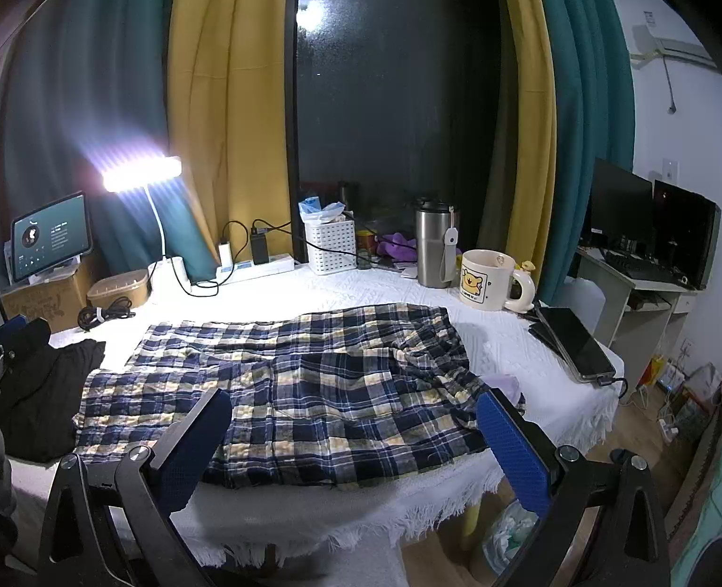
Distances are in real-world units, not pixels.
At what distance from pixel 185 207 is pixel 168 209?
0.040m

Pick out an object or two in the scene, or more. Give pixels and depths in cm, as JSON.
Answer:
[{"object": "phone", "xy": [575, 343], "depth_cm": 33.5}]

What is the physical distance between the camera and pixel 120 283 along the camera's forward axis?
502mm

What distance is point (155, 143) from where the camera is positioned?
0.411 m

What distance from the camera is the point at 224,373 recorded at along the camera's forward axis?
295 millimetres

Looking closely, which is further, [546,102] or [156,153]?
[546,102]

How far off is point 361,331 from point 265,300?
237 mm

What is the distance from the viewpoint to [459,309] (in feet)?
1.589

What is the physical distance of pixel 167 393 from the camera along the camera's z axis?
253 mm

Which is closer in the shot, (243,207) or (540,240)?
(243,207)

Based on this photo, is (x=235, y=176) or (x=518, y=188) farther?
(x=518, y=188)

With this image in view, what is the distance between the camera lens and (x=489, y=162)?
2.498ft

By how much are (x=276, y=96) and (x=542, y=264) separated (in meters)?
0.877

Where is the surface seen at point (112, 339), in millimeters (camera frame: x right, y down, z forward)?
(-478, 80, 401)

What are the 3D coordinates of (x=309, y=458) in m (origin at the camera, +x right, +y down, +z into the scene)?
(-0.042, 0.133, 0.206)

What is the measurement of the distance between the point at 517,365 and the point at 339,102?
27.36 inches

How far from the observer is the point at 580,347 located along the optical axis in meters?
0.327

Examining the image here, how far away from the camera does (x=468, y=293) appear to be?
1.588 feet
